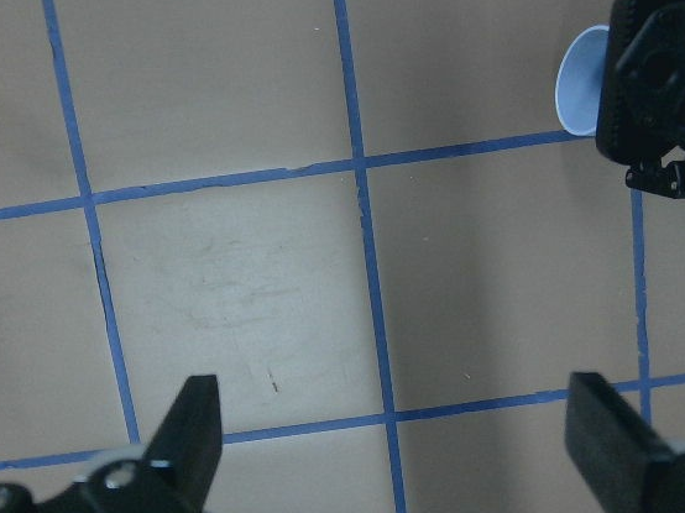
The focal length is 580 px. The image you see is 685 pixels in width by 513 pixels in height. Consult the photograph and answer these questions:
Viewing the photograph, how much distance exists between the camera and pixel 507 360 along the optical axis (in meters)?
0.54

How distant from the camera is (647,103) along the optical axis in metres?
0.30

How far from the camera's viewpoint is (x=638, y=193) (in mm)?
506

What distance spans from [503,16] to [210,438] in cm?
45.1

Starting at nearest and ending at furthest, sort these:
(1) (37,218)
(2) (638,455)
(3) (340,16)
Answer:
(2) (638,455) < (3) (340,16) < (1) (37,218)

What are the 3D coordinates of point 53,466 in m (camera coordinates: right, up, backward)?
(-0.273, -0.199, -0.553)

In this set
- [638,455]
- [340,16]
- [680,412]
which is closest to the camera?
[638,455]

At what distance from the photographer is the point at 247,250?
0.52 meters

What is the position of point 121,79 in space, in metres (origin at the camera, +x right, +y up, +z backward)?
(-0.186, 0.149, -0.486)

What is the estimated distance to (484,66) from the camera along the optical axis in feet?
1.59

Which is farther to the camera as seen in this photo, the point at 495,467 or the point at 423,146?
the point at 495,467

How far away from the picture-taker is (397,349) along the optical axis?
0.53m

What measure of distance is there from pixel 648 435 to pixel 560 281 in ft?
1.42

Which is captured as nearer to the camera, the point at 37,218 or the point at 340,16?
the point at 340,16

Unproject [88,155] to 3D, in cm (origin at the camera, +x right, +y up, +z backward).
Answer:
(-21.8, 8.7, -49.8)

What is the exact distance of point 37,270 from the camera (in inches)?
20.35

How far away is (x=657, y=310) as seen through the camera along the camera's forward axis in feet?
1.73

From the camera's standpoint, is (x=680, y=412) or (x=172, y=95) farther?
(x=680, y=412)

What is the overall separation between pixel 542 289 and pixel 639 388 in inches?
5.41

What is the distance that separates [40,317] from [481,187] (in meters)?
0.41

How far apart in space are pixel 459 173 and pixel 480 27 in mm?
123

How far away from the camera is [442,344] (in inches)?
20.96

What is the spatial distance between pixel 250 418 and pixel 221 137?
0.26 m
